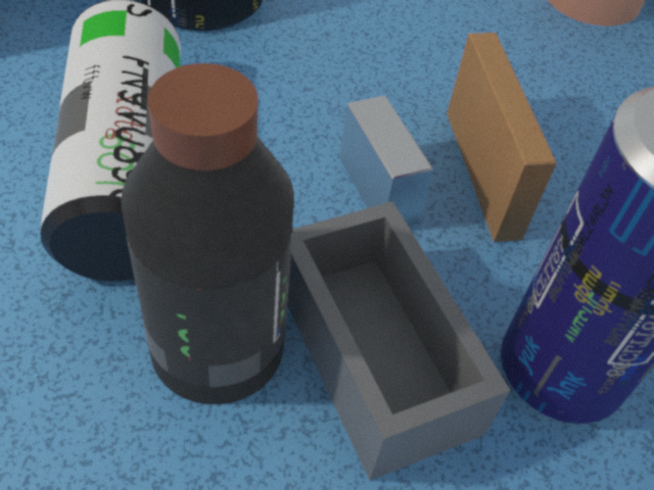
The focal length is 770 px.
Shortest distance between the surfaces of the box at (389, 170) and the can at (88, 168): 7.8 centimetres
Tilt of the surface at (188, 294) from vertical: 0°
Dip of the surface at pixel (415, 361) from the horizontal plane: 0°
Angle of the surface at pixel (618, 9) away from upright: 1°
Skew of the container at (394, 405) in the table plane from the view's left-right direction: 67°
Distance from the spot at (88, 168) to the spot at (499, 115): 17.7 centimetres
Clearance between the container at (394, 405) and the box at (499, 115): 5.3 centimetres
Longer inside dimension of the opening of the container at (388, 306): 8.0 centimetres
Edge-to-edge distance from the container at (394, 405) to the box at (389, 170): 1.2 centimetres
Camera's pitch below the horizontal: 51°
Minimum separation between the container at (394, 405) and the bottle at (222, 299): 0.7 centimetres
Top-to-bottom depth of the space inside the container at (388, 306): 3.0 centimetres
